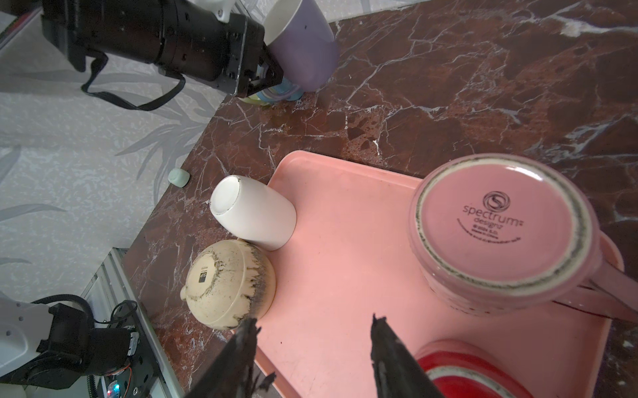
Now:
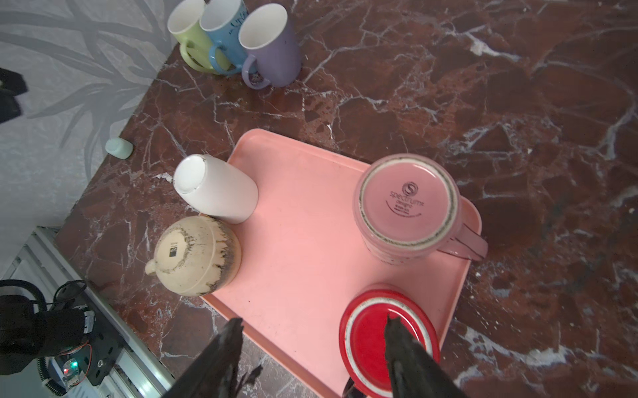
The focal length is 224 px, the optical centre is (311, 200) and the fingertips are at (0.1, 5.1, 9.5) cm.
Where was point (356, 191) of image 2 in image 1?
[411, 208]
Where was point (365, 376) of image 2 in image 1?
out of view
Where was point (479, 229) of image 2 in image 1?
[621, 268]
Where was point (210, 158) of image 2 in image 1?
[248, 179]
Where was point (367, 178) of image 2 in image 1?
[427, 188]
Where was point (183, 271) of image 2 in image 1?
[209, 300]
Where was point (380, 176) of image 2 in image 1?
[446, 185]
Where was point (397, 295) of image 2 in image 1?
[483, 365]
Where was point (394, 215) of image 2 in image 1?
[472, 240]
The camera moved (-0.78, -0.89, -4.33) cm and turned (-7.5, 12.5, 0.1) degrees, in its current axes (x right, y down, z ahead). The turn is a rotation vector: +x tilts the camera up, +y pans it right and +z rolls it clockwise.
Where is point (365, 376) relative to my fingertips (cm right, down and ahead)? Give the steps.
Match in image 1: out of view, so can't triangulate
Depth ≈ 18.6 cm
Right of the camera ≈ 4.4 cm
Down from the camera ≈ 13.7 cm
From the fingertips = (right, down, depth) − fingertips = (4.4, 13.7, 18.6) − (0.1, 5.1, 9.5) = (4.3, 8.6, 9.1) cm
Would closing now pinch that exact spot? no
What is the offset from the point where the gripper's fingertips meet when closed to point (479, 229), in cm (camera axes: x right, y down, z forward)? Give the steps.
Match in image 1: (621, 268)
Lens distortion: small
Without the rotation = (621, 268) rotated by (7.5, -12.5, -0.1) degrees = (505, 226)
Disparity in x = 505 − 479 = 26 px
Pixels from centre = 505 − 311 = 194 px
Depth = (focal length × move right − pixels from centre × move ahead) / disparity = (224 × (-0.78) − 194 × (-4.33)) / 26 = (-174.72 − (-840.02)) / 26 = 665.3 / 26 = 25.6 cm
Right of the camera ≈ 19.2 cm
Down from the camera ≈ 3.1 cm
From the fingertips = (right, down, depth) − fingertips = (19.2, 3.1, 25.6) − (0.1, 5.1, 9.5) = (19.1, -2.0, 16.1) cm
Would closing now pinch that exact spot? no
